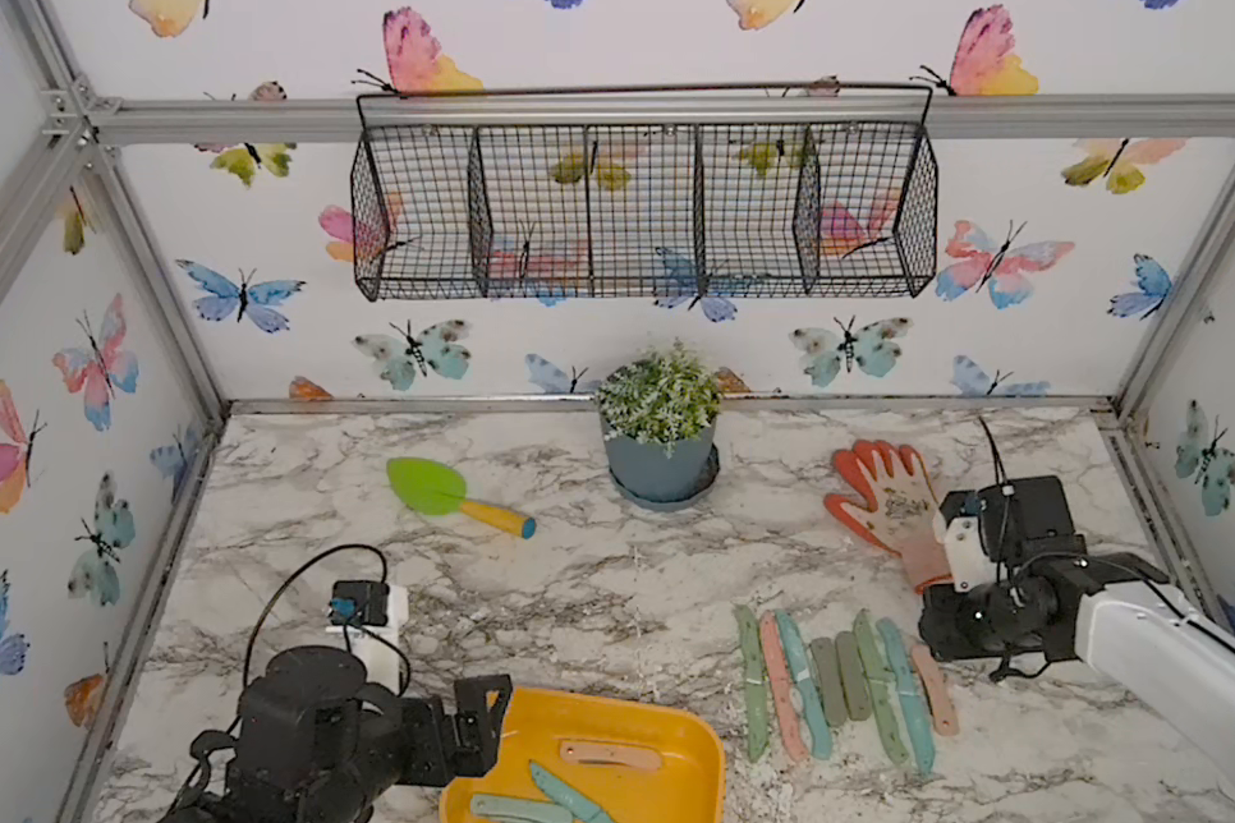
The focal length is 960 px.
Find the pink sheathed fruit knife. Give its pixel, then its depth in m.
(774, 651), 1.002 m
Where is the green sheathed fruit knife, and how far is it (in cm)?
(748, 615), 103.7 cm
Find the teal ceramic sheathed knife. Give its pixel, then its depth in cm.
(795, 654), 100.2 cm
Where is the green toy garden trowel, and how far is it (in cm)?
(432, 487), 115.5 cm
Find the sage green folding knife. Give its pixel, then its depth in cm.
(823, 660), 100.1 cm
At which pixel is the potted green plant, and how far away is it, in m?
(660, 409), 1.012 m
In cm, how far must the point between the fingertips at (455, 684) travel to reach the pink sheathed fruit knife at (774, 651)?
37.9
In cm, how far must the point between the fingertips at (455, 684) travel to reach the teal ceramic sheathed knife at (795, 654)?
39.6
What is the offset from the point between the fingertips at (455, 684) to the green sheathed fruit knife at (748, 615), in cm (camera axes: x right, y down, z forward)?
26.6, -2.0, 28.1
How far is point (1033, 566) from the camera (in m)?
0.69
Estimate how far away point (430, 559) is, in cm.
108.5
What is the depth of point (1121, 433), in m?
1.25
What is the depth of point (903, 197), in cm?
99.6
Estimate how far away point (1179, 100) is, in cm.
96.0
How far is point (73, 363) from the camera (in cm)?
98.9
